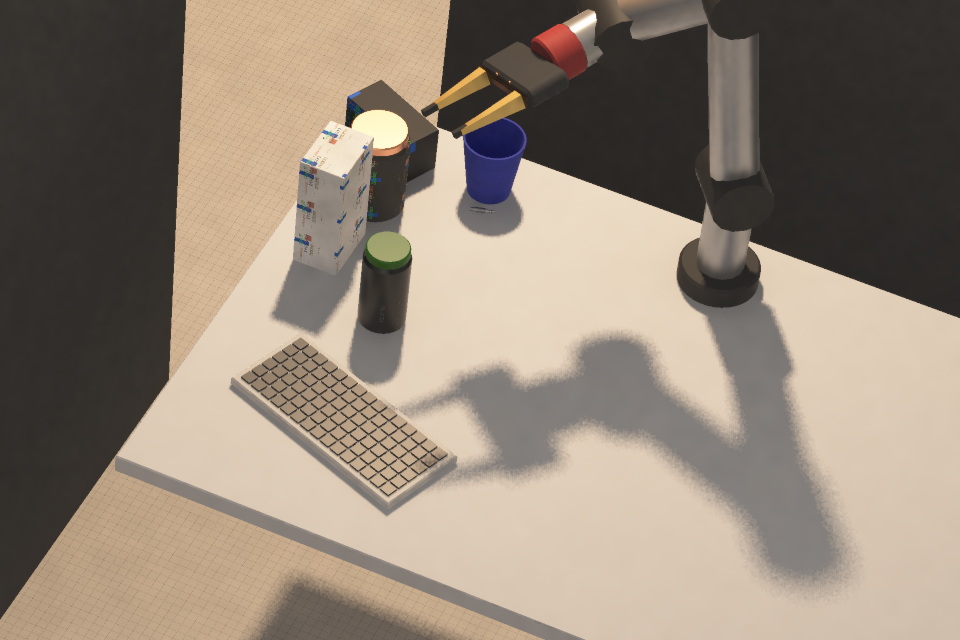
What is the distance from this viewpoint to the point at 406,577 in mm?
5305

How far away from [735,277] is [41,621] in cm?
123.4

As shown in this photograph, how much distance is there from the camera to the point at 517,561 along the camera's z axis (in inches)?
209.56

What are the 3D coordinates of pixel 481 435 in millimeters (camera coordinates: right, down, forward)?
(2, 155, 5473)

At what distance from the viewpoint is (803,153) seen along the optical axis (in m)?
6.097

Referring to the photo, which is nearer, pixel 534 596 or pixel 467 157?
pixel 534 596

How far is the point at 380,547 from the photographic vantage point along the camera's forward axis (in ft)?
17.452

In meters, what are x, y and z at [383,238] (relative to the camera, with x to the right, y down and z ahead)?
(-0.130, -0.110, 5.517)

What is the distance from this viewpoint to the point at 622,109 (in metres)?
6.191

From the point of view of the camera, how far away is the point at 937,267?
6.135 m

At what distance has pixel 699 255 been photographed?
18.594ft

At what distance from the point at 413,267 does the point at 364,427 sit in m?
0.329

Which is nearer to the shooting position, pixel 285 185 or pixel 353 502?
pixel 353 502

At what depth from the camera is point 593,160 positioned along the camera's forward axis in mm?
6286

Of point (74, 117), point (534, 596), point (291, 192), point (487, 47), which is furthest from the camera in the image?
point (291, 192)

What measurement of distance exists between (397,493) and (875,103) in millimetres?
1065

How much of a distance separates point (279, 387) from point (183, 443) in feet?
0.515
